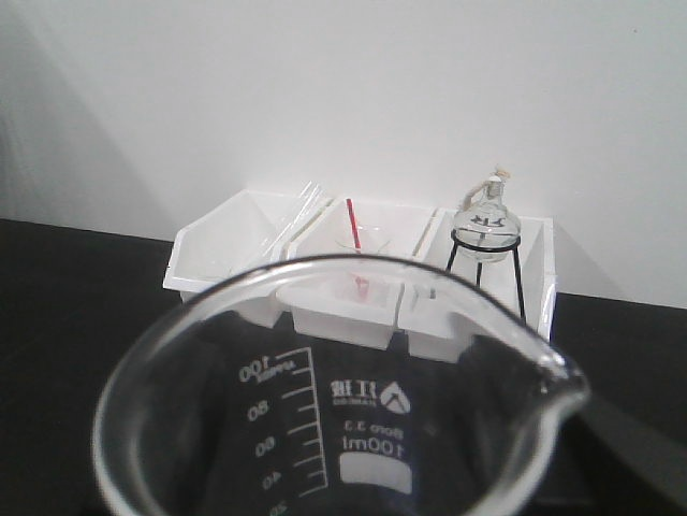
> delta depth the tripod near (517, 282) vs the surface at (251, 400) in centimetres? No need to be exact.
51 centimeters
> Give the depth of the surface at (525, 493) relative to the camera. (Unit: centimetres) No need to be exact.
8 centimeters
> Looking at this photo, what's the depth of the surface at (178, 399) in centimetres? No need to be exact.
10 centimeters
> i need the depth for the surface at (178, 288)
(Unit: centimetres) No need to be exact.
68 centimeters
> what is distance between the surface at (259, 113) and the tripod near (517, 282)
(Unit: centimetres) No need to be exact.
45 centimeters
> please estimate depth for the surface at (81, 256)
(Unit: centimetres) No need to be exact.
90 centimeters
